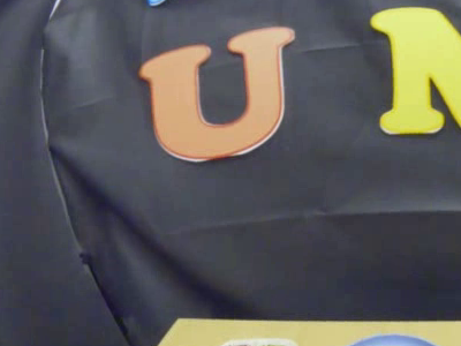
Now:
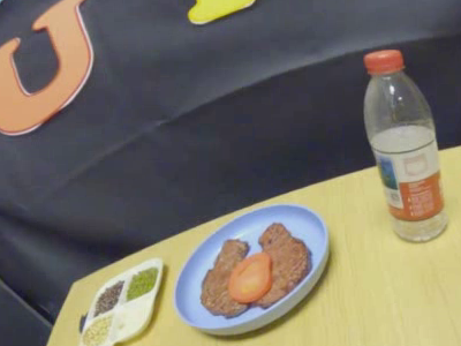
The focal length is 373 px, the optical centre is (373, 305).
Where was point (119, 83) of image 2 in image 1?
[295, 157]
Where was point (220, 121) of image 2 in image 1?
[374, 235]
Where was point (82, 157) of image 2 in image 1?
[234, 214]
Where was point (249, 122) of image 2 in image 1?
[397, 245]
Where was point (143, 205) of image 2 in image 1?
[273, 280]
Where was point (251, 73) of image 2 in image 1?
[417, 203]
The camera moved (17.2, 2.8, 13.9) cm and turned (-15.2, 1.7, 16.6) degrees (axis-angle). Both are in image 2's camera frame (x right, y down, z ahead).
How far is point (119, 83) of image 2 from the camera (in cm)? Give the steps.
Same point in image 1: (295, 157)
Lens distortion: too large to triangulate
Depth by eye ≈ 39.6 cm
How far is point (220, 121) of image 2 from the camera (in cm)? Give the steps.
Same point in image 1: (374, 235)
Lens distortion: too large to triangulate
Depth by eye ≈ 52.1 cm
